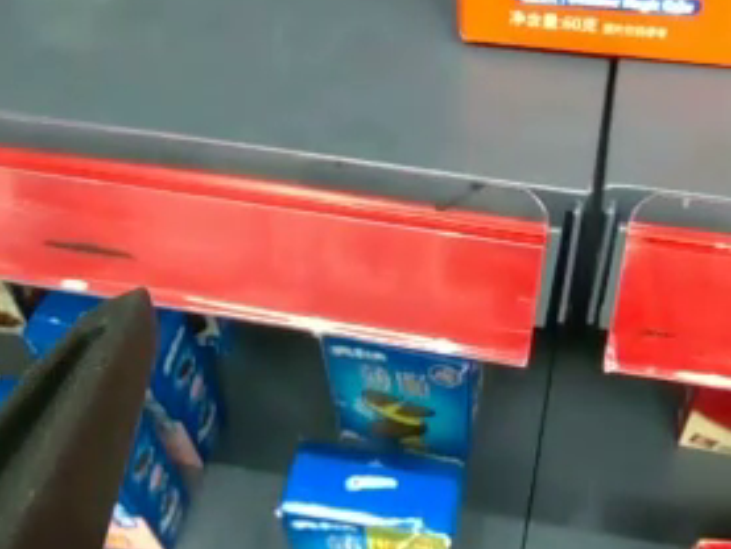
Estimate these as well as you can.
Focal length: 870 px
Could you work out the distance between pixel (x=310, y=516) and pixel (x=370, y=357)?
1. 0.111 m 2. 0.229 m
1.
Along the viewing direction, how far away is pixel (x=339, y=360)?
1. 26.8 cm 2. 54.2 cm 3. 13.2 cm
2.
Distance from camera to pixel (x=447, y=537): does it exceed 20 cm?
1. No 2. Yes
2.
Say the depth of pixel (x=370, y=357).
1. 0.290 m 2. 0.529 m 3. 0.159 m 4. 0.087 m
2.
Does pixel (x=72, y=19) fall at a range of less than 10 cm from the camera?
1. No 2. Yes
1.
